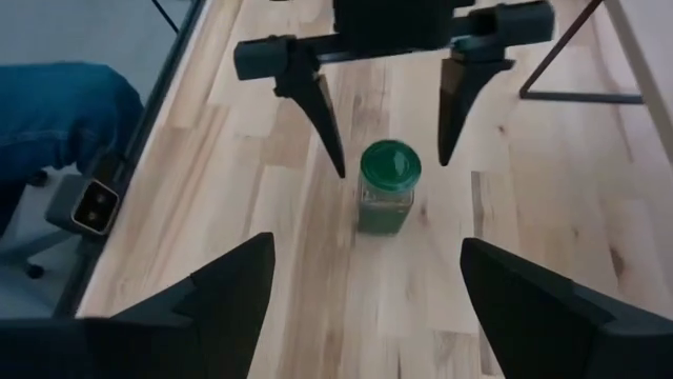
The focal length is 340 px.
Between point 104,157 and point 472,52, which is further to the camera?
point 104,157

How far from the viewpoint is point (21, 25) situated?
154.5 centimetres

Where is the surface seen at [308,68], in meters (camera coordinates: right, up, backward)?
(-0.018, 0.074, -0.204)

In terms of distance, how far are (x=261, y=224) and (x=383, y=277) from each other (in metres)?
0.131

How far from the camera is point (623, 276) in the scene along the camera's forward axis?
1.048 feet

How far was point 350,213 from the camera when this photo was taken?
34.8 cm

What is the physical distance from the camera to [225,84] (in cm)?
42.1

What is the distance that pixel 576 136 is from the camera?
38.6 centimetres

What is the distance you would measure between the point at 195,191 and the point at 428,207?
24.5 cm

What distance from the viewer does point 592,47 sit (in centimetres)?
44.3

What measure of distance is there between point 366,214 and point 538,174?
8.37 inches

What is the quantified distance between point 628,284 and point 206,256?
400 mm

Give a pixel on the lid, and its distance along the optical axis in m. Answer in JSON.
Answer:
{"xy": [391, 163], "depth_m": 0.247}

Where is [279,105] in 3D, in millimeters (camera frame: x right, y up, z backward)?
(-70, 103, -407)

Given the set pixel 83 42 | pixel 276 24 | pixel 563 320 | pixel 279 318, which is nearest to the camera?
pixel 563 320

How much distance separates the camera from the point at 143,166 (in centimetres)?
37.3

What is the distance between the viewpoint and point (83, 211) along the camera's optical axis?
30.3 centimetres

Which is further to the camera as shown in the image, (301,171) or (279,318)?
(301,171)
